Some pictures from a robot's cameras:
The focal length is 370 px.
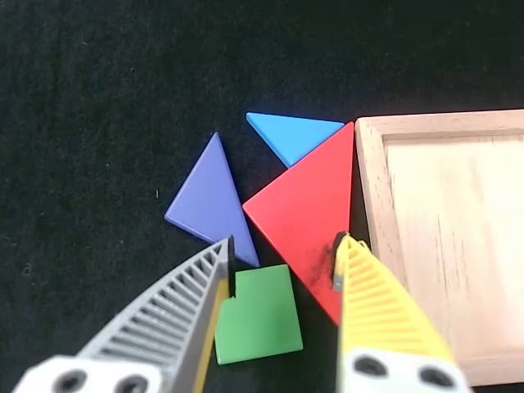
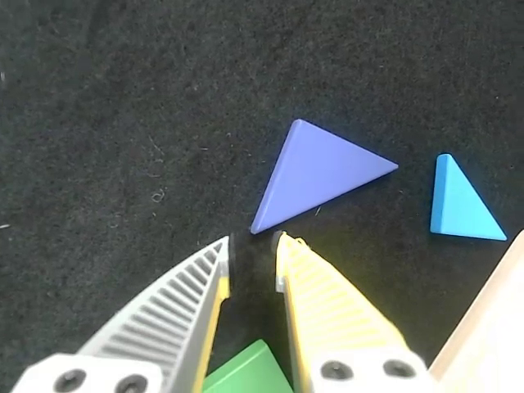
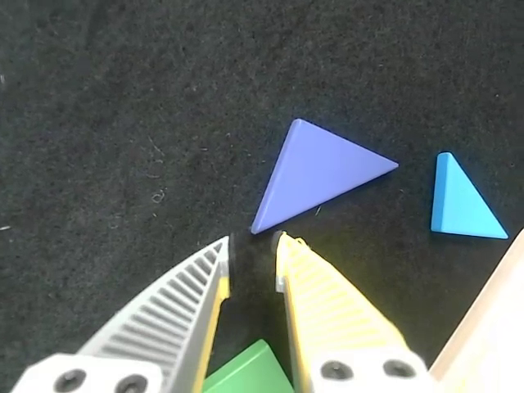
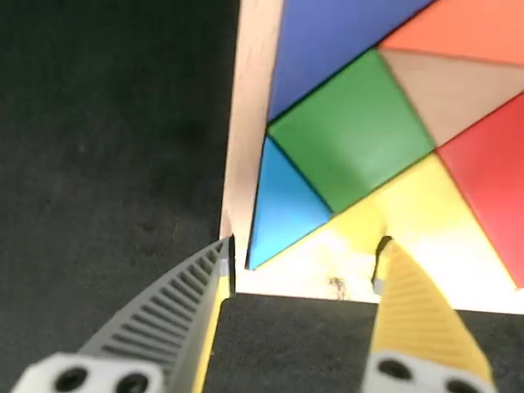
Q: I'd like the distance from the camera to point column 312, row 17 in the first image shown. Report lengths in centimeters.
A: Close to 20.0 cm.
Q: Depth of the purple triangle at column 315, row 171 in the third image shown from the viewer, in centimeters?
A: Estimated at 14.7 cm.
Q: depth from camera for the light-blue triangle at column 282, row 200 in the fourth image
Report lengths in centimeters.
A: Estimated at 11.6 cm.
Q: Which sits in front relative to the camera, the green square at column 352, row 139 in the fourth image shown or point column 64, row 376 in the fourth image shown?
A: Point column 64, row 376 in the fourth image shown.
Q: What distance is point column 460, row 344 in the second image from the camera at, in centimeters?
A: About 16.3 cm.
